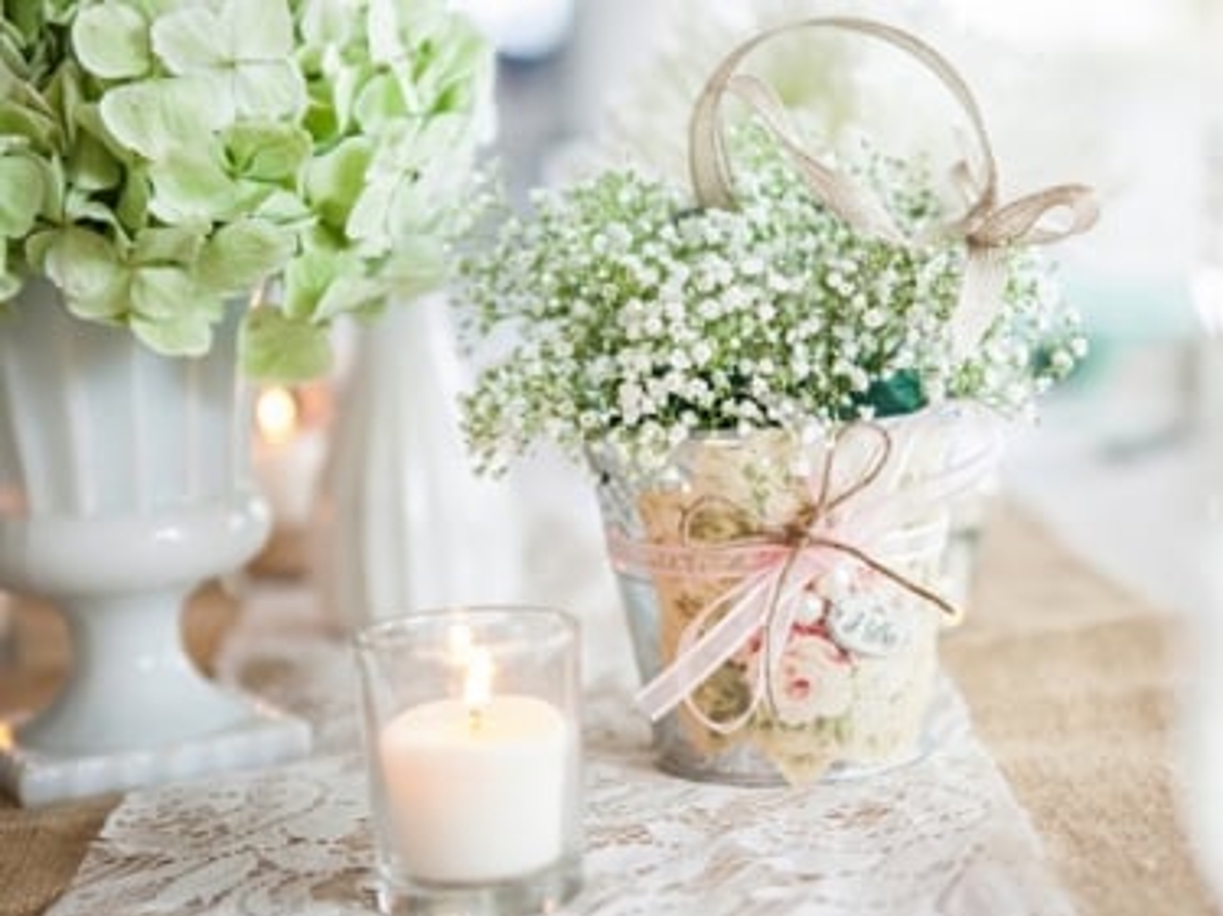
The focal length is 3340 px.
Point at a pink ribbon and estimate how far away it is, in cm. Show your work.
Location: (797, 565)
Edges: (637, 695), (993, 438)
Size in pixels = √((993 − 637)² + (695 − 438)²) = 439 px
True size ≈ 13.0 cm
Depth = focal length × true size ÷ size in pixels = 3340 × 13.0 ÷ 439 = 98.9 cm
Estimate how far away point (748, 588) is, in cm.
98.9
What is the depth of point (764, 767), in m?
1.004
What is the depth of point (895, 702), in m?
1.009
